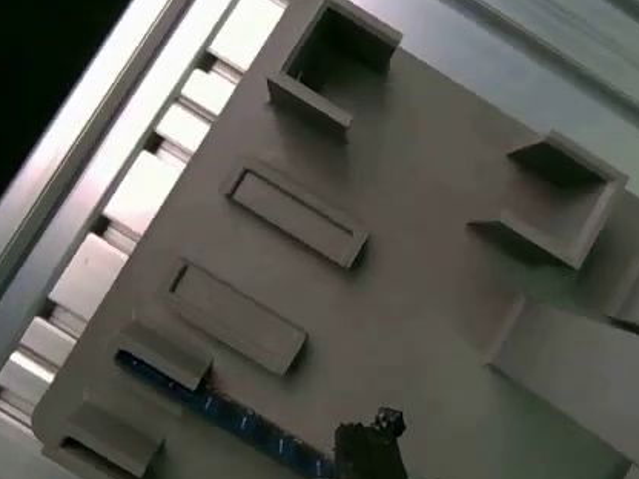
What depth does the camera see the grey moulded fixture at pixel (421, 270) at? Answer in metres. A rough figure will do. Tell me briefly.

0.24 meters.

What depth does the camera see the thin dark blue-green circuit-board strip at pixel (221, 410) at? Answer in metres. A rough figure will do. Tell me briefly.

0.23 meters.

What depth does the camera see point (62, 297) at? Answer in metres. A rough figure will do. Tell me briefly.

0.25 meters.

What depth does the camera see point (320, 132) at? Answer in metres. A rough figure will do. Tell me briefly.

0.24 meters.

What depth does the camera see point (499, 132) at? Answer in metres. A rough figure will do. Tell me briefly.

0.24 meters.

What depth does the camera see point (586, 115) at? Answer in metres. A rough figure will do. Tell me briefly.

0.25 meters.

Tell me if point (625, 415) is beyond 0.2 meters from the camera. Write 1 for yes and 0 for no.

0

